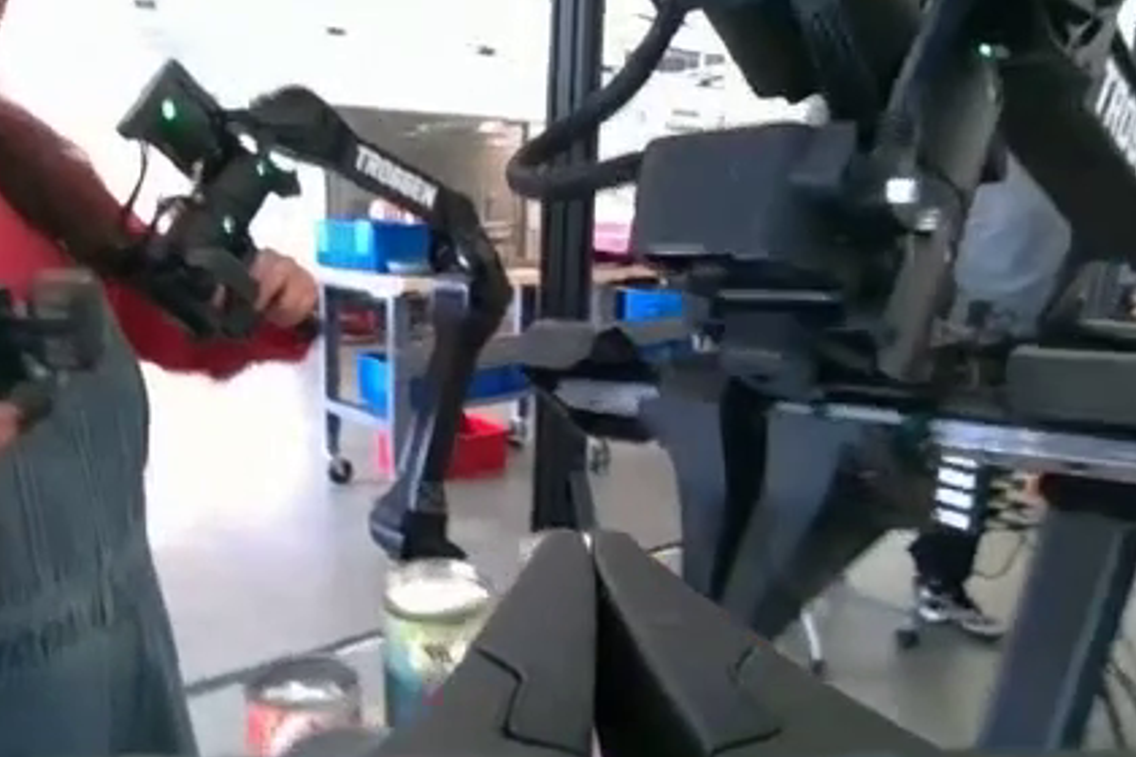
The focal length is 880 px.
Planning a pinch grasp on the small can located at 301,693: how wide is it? 0.063 m
